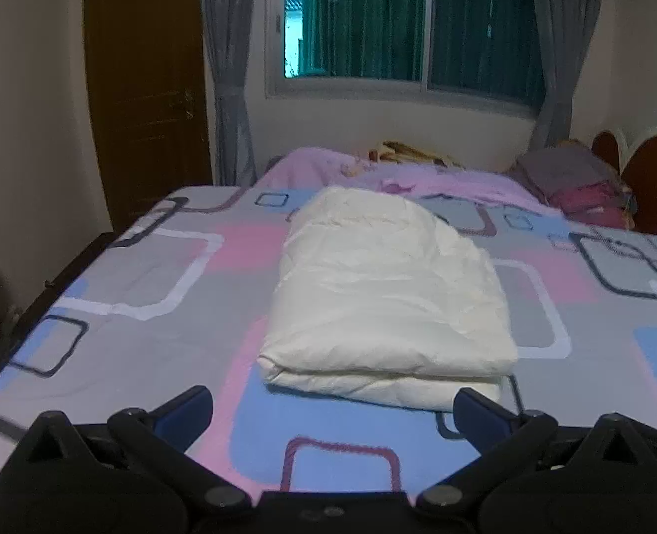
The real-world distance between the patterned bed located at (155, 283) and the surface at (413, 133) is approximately one hundred eighty-four centimetres.
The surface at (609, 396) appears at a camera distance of thirty-five centimetres.
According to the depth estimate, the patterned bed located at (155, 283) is fifty-two centimetres from the camera.
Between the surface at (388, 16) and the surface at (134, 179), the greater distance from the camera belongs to the surface at (134, 179).
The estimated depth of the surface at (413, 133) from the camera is two hundred centimetres.
